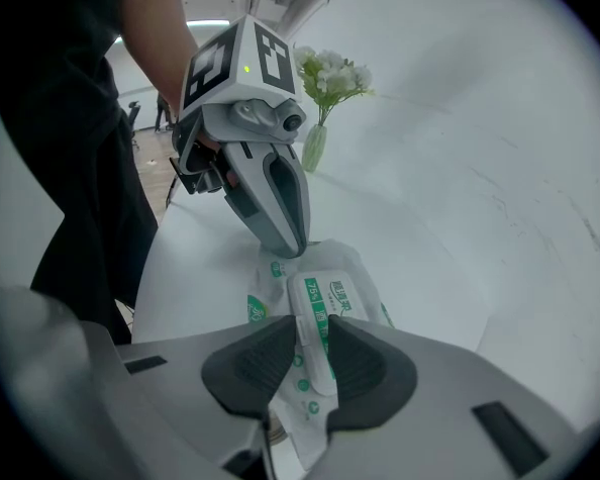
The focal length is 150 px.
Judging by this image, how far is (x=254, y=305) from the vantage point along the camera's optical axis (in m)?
0.12

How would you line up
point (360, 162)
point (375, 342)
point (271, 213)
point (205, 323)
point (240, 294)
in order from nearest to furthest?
point (375, 342)
point (271, 213)
point (205, 323)
point (240, 294)
point (360, 162)

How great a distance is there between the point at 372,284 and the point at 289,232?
0.349 feet

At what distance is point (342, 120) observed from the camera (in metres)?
0.70

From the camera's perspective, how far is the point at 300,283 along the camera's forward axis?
0.14 metres

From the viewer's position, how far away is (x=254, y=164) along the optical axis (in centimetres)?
10.7

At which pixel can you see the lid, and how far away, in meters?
(328, 298), 0.130 meters

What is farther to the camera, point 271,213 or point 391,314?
point 391,314

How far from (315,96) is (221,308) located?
1.608 feet

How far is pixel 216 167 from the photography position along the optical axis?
0.11 metres

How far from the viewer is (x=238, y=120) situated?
8.8cm

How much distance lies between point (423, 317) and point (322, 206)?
290 millimetres

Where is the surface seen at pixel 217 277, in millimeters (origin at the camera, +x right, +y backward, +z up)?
(-102, -176, -46)

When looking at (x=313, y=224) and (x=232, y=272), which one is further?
(x=313, y=224)

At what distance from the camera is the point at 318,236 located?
0.27 m

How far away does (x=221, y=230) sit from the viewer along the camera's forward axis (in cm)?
22.9

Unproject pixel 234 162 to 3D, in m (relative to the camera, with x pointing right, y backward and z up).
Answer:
(-0.045, -0.095, 0.053)

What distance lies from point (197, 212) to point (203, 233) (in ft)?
0.20
